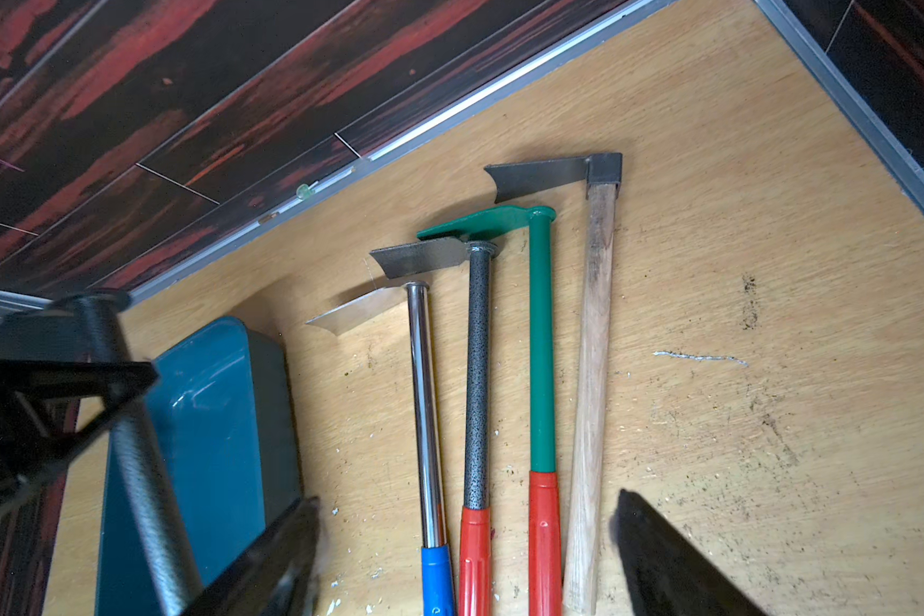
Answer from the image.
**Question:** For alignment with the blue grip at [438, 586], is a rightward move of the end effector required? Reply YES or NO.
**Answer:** NO

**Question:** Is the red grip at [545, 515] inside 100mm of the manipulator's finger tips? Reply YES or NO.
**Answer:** NO

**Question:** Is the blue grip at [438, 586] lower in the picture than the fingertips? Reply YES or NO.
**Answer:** YES

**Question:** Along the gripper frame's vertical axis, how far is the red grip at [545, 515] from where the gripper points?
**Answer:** down: 18.0cm

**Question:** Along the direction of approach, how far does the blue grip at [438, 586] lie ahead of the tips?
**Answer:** about 11.4cm

